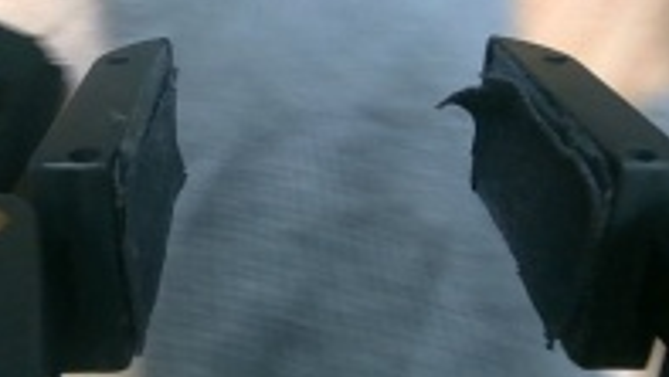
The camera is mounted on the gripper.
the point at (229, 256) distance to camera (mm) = 140
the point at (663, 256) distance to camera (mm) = 82
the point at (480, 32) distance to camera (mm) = 173
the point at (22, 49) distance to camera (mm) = 146
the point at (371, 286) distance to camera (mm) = 146
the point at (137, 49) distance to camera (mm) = 107
